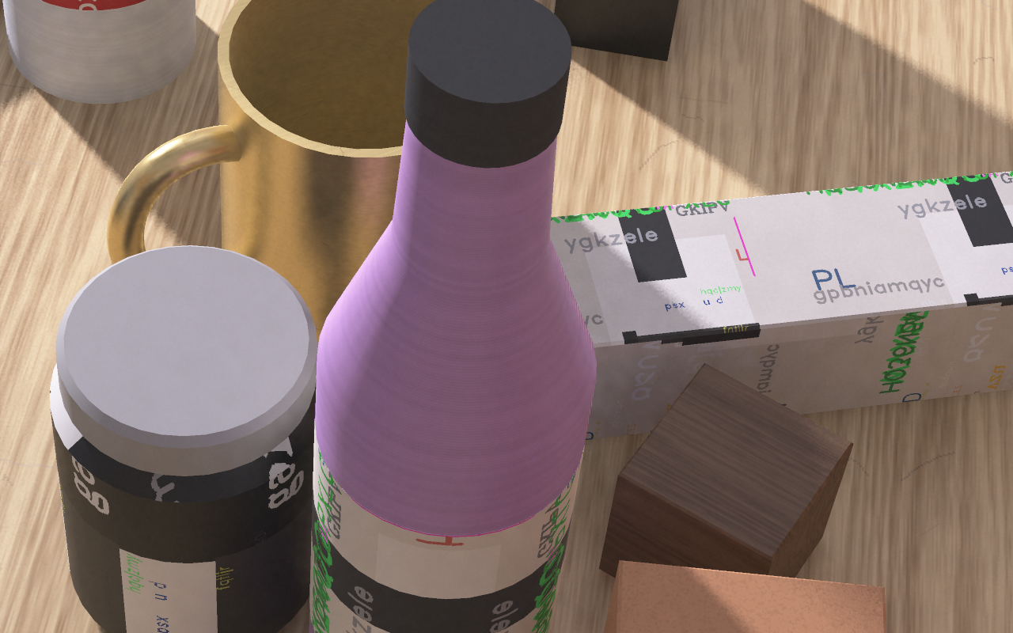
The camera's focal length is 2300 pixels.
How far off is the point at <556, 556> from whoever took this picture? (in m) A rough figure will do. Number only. 0.52
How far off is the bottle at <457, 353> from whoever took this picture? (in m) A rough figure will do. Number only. 0.46
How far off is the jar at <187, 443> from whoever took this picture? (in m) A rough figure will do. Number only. 0.52
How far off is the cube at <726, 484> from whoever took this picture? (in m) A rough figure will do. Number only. 0.59
